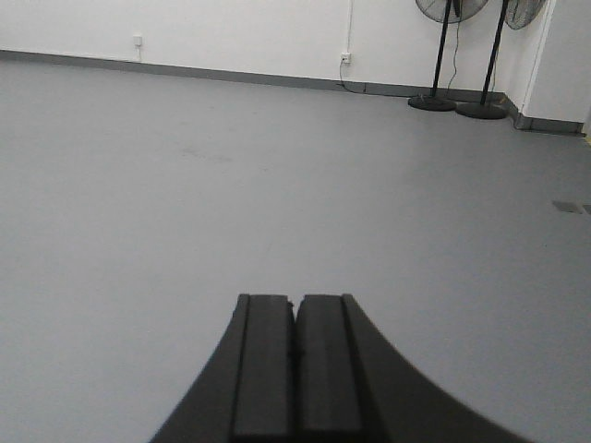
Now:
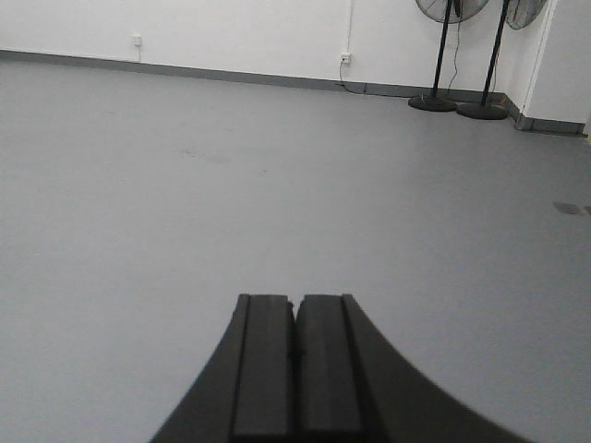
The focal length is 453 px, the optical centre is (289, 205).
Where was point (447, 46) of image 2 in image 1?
[446, 46]
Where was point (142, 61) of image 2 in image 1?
[143, 61]
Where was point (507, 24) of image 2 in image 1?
[506, 24]
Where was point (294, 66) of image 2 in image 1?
[294, 66]
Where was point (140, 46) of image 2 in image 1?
[141, 46]
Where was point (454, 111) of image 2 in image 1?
[454, 110]
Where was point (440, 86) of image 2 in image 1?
[439, 85]
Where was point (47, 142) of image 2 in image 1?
[48, 142]
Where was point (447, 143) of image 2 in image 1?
[446, 142]
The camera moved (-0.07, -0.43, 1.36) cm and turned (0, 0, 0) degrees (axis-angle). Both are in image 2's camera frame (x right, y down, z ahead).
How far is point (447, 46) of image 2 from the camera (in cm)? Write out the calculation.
Match in image 1: (446, 46)
Lens distortion: small
Corrected for the turn = (446, 46) rotated by (0, 0, 0) degrees = (446, 46)
Shift in x = 446 - 447 = -1 px, too small to triangulate
Estimated depth: about 369.3 cm
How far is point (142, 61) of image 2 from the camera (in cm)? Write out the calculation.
Match in image 1: (143, 61)
Lens distortion: small
Corrected for the turn = (143, 61) rotated by (0, 0, 0) degrees = (143, 61)
Shift in x = 143 - 142 = 1 px, too small to triangulate
Estimated depth: about 427.7 cm
